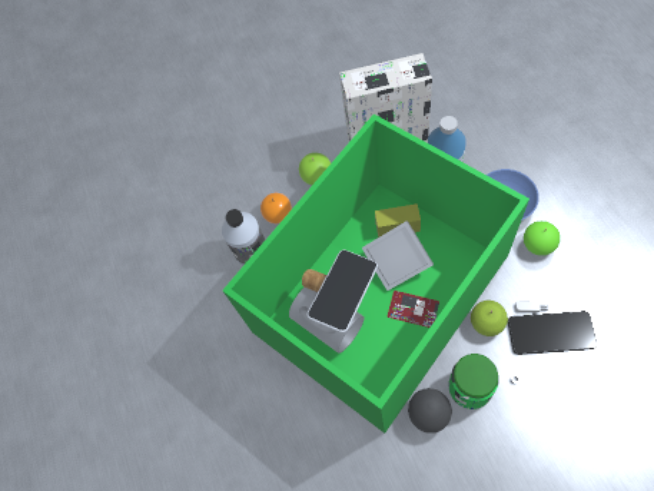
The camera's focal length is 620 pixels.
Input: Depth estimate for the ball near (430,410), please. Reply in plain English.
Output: Roughly 1.00 m.
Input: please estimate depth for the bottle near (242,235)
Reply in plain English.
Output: Close to 1.12 m.
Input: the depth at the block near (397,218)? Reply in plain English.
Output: Somewhere near 1.17 m.
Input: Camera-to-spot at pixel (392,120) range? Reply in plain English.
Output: I'd estimate 1.16 m.
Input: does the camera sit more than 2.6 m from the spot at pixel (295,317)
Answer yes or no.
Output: no
